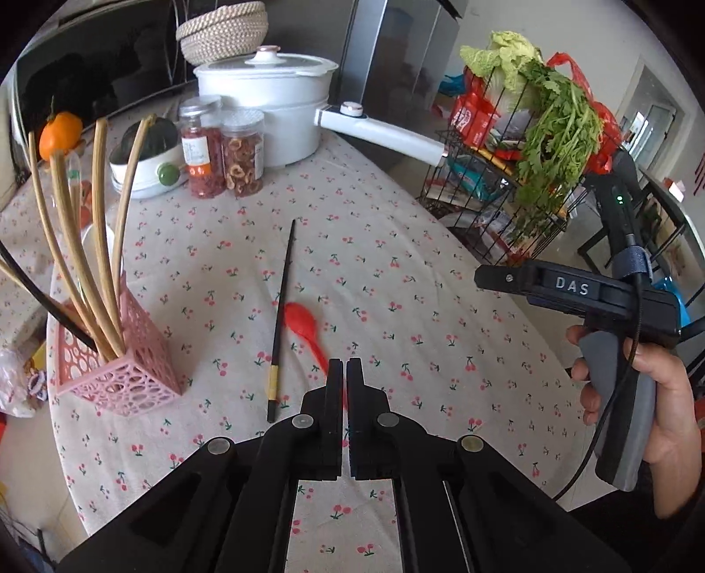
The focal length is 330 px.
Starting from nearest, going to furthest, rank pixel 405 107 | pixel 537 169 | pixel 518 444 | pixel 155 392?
1. pixel 155 392
2. pixel 518 444
3. pixel 537 169
4. pixel 405 107

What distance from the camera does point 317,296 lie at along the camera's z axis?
290mm

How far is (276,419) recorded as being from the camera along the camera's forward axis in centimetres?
21.1

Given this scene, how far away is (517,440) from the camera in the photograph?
0.22 meters

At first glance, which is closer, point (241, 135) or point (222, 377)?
point (222, 377)

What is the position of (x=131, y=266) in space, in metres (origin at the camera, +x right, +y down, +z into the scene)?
(-0.265, -0.039, 0.260)

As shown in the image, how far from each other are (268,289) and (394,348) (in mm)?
147

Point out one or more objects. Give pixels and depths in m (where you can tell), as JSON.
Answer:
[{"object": "black wire basket", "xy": [506, 198]}, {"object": "white pot", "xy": [273, 101], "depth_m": 0.292}, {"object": "cherry-print tablecloth", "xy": [396, 287], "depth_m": 0.316}, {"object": "red plastic spoon", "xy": [300, 324], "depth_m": 0.265}, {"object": "orange", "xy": [59, 132]}, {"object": "black chopstick", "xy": [281, 308], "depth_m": 0.272}]

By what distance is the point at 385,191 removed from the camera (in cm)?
42.6

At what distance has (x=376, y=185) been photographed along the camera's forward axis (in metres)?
0.43

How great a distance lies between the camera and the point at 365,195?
40.9 centimetres

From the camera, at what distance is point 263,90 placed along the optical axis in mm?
272

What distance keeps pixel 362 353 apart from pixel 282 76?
1.180 feet

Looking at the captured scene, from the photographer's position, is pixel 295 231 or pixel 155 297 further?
pixel 295 231

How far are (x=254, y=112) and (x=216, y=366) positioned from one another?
31.5 centimetres

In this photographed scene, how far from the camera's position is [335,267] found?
317mm

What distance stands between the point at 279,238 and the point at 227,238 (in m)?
0.07

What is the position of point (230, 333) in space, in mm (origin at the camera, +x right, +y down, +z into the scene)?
(-112, 35, 248)
